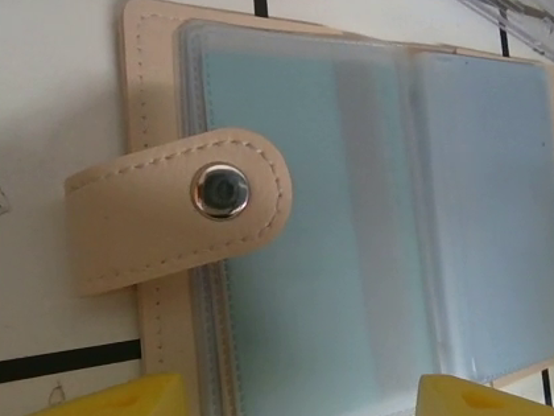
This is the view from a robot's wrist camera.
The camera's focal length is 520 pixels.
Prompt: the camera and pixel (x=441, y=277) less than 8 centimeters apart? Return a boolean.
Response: false

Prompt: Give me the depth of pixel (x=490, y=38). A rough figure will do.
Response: approximately 18 centimeters

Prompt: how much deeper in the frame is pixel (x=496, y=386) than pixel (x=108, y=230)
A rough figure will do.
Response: approximately 7 centimeters

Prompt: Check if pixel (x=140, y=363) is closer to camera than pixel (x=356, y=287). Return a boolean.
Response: true

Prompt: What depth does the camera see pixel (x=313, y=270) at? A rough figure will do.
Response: approximately 12 centimeters

